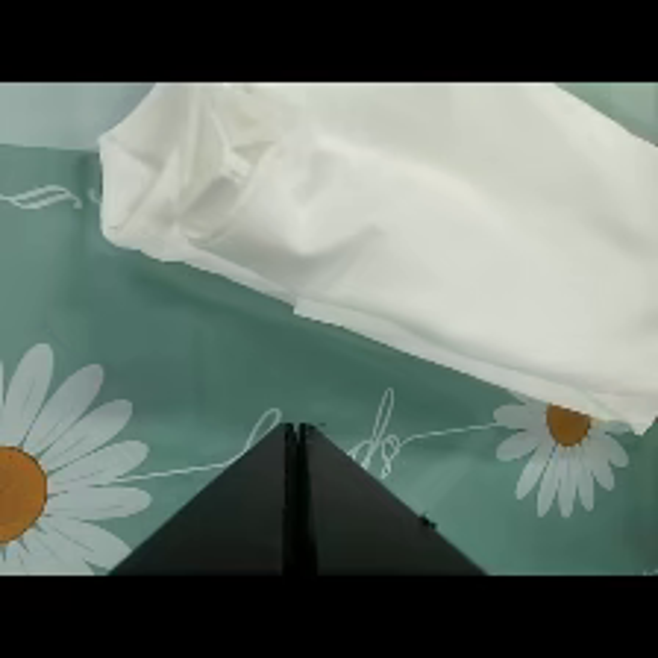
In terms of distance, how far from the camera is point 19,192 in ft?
0.888

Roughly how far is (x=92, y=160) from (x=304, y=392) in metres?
0.139

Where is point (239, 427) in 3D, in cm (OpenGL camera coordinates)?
(-3.0, -3.9, -31.9)

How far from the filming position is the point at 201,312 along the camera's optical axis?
30.8cm

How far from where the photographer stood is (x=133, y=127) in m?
0.285

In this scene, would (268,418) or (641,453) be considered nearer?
(268,418)

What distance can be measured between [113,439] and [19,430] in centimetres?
3.7

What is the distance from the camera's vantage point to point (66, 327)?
11.05 inches

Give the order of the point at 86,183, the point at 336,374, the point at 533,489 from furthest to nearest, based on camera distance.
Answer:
the point at 533,489
the point at 336,374
the point at 86,183

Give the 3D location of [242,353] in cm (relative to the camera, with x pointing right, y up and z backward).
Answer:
(-2.9, -0.6, -31.8)

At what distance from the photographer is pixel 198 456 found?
1.013ft

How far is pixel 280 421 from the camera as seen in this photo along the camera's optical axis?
12.94 inches

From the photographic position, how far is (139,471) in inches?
11.65

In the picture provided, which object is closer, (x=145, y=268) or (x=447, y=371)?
(x=145, y=268)

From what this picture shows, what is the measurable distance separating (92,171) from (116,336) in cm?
6.7

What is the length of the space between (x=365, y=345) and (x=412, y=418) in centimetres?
4.8

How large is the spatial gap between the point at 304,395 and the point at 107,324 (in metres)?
0.098

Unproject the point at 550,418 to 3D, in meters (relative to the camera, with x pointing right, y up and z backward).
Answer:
(0.143, -0.046, -0.415)

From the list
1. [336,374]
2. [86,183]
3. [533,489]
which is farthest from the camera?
[533,489]

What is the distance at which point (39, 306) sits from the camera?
27.6 cm

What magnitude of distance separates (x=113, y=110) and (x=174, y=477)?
0.155 m

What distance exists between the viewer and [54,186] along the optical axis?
0.908 feet

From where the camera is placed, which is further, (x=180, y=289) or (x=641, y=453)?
(x=641, y=453)
